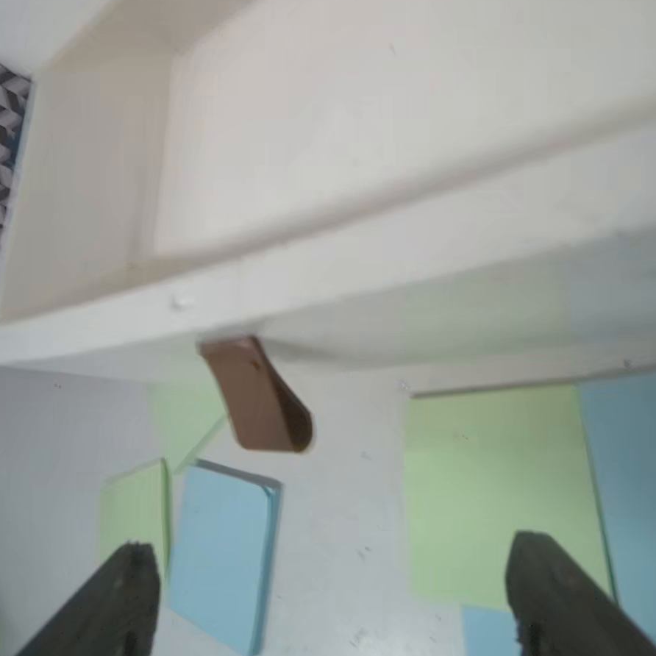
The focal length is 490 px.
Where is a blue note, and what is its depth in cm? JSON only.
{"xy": [223, 553], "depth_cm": 27.4}
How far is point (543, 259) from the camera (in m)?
0.078
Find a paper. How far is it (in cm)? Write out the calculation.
Position in the image: (497, 476)
Opposite edges: (405, 509), (593, 490)
Apparent span = sqrt((593 - 405)^2 + (509 - 490)^2) = 189 px
Physical span: about 7.2 cm
Distance = focal length * physical span / apparent span = 490 * 7.2 / 189 = 18.7 cm
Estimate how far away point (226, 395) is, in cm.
12.6
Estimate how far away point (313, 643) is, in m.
0.233
